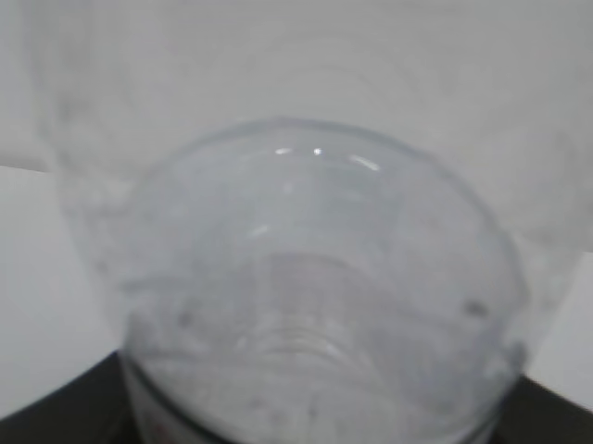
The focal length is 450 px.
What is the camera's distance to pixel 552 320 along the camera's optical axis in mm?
333

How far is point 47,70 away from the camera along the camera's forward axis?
1.465ft

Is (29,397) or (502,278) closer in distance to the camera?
(29,397)

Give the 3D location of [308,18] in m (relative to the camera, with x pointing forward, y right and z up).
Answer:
(0.369, 0.008, 0.152)

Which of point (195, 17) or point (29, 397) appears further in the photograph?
point (195, 17)

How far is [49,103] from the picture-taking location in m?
0.47

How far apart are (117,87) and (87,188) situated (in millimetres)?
109

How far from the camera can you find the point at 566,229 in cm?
41.7

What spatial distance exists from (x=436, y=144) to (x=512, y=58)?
0.09 meters

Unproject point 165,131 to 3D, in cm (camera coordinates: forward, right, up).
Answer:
(45.5, -13.3, 7.4)

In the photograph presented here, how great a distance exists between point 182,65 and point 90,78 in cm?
10.0

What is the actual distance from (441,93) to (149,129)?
28.0 cm

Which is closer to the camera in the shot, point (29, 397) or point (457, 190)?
point (29, 397)

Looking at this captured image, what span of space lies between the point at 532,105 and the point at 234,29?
252 mm

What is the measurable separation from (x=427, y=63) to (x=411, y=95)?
0.094ft

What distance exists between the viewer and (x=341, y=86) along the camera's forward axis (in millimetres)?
393

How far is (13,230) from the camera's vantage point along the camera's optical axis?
0.41m

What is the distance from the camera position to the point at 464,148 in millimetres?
399

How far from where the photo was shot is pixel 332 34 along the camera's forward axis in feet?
1.22

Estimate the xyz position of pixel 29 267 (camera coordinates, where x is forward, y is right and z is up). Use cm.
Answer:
(36.9, -21.7, -5.0)

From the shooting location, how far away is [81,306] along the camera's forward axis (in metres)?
0.33
